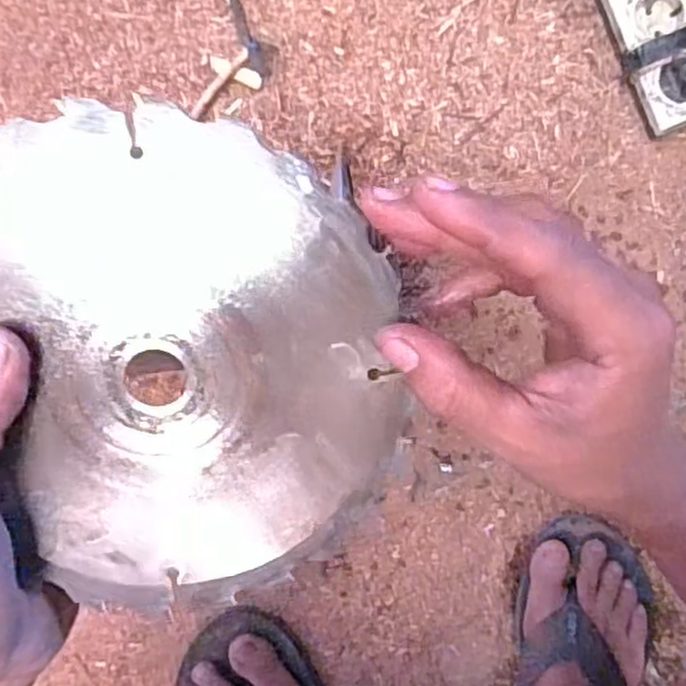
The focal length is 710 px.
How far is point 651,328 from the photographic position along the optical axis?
0.212 metres

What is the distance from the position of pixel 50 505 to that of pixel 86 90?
1.557ft

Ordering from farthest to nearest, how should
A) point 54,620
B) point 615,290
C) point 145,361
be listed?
point 54,620, point 145,361, point 615,290

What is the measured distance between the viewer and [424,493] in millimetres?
577

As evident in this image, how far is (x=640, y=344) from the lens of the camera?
0.695 ft

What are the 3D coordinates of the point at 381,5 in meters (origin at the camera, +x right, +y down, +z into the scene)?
(0.037, -0.288, 0.617)

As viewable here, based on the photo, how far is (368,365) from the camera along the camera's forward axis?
0.817 ft

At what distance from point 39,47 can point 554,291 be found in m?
0.586

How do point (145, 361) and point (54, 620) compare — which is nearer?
point (145, 361)

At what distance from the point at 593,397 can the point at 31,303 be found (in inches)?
7.26

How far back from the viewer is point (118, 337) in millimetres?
248

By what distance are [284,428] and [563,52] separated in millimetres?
490

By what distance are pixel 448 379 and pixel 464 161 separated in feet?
1.352

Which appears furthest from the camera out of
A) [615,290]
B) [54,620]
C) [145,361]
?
[54,620]

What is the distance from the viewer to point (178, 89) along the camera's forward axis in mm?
627

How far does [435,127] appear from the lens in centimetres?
60.1

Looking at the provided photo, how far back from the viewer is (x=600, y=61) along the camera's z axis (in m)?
0.594

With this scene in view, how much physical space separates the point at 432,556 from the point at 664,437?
37.9 centimetres

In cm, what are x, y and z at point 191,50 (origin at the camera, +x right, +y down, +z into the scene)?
(-12.1, -24.4, 62.9)

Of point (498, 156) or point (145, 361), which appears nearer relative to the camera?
point (145, 361)

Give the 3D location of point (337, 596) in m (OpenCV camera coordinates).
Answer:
(-0.001, 0.215, 0.603)

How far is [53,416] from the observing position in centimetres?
25.4
